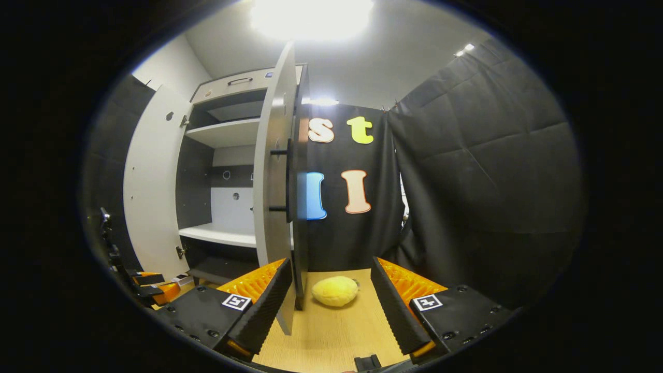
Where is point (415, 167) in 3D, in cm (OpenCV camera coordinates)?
(48.9, -14.7, 86.5)

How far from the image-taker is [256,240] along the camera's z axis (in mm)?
221

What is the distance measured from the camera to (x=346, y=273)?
0.901 metres

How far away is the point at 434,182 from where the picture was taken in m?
0.706

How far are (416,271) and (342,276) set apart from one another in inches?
17.89

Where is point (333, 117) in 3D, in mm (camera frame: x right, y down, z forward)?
(15, -577, 1064)

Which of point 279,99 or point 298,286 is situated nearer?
point 279,99

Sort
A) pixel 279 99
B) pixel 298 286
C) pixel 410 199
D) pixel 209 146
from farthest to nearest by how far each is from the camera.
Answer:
1. pixel 410 199
2. pixel 209 146
3. pixel 298 286
4. pixel 279 99

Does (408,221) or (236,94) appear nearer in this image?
(236,94)

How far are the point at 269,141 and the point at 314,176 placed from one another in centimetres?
63.9

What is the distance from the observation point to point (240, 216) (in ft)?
2.467

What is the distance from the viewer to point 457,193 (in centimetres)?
55.9

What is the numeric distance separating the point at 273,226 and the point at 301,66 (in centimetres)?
68.0

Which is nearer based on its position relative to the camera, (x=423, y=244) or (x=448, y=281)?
(x=448, y=281)

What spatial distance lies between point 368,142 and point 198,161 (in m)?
1.053

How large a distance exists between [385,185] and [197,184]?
109.3 cm

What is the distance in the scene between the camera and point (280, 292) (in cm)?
10.5

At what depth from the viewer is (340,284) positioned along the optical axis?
23.30 inches

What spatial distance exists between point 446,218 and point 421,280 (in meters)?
0.714

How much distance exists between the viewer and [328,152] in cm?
100.4

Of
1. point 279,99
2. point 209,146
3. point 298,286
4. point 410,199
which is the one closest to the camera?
point 279,99

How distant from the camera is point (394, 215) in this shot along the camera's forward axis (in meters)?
0.991

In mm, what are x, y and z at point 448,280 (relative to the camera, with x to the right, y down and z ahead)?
(545, 478, 512)
